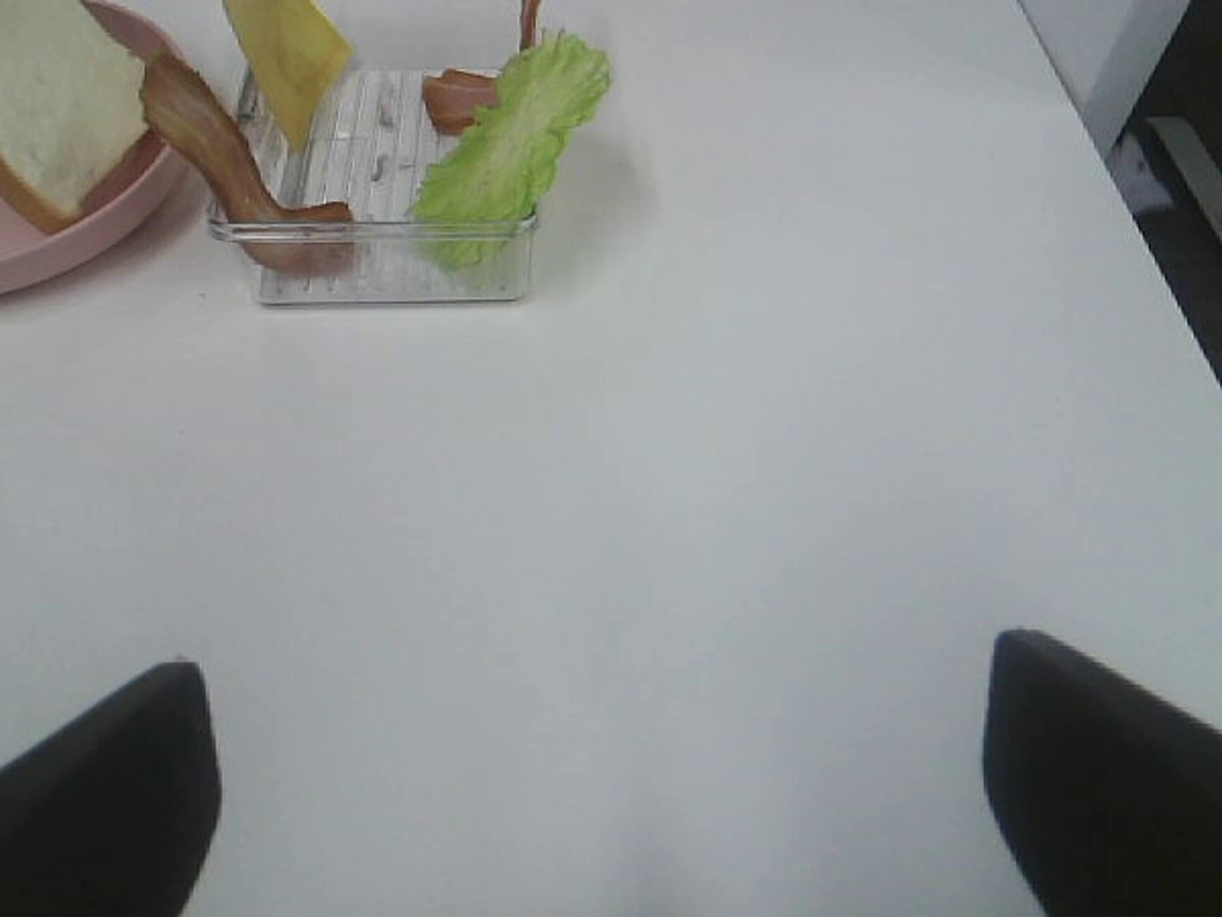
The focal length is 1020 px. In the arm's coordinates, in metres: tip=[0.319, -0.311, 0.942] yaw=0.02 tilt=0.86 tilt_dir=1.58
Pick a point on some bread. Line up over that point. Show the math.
Bread: at (37, 90)
Going straight down, the gripper lands at: (557, 896)
Gap right in the picture ≈ -0.229 m
Gap up in the picture ≈ 0.324 m
Picture right, in the arm's axes = (cos(yaw), sin(yaw)) = (cos(0.02), sin(0.02)) = (1.000, 0.020)
Picture up, in the arm's axes = (-sin(yaw), cos(yaw)) = (-0.020, 1.000)
Move = gap right * picture right + gap up * picture up = -0.229 * (1.000, 0.020) + 0.324 * (-0.020, 1.000) = (-0.235, 0.319) m
New position = tip + move = (0.319, -0.311) + (-0.235, 0.319) = (0.084, 0.008) m
Distance to move = sqrt((-0.235)^2 + 0.319^2) = 0.396 m
Lined up to begin with (within 0.02 m)? 0.396 >= 0.02, so no
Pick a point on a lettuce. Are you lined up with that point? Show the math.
Lettuce: at (493, 178)
Going straight down, the gripper lands at: (557, 896)
Gap right in the picture ≈ -0.029 m
Gap up in the picture ≈ 0.282 m
Picture right, in the arm's axes = (cos(yaw), sin(yaw)) = (cos(0.02), sin(0.02)) = (1.000, 0.020)
Picture up, in the arm's axes = (-sin(yaw), cos(yaw)) = (-0.020, 1.000)
Move = gap right * picture right + gap up * picture up = -0.029 * (1.000, 0.020) + 0.282 * (-0.020, 1.000) = (-0.035, 0.281) m
New position = tip + move = (0.319, -0.311) + (-0.035, 0.281) = (0.284, -0.030) m
Distance to move = sqrt((-0.035)^2 + 0.281^2) = 0.283 m
Lined up (within 0.02 m)? 0.283 >= 0.02, so no
